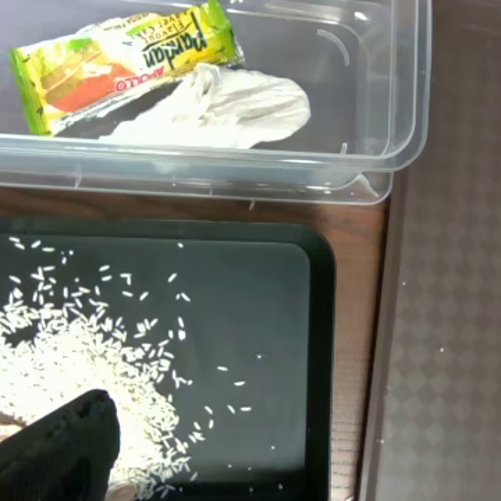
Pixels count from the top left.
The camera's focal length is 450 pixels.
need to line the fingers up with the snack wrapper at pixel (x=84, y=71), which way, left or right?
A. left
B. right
A
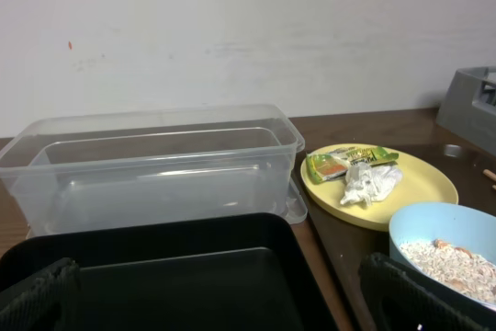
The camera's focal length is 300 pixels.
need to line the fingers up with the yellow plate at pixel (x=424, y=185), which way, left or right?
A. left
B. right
B
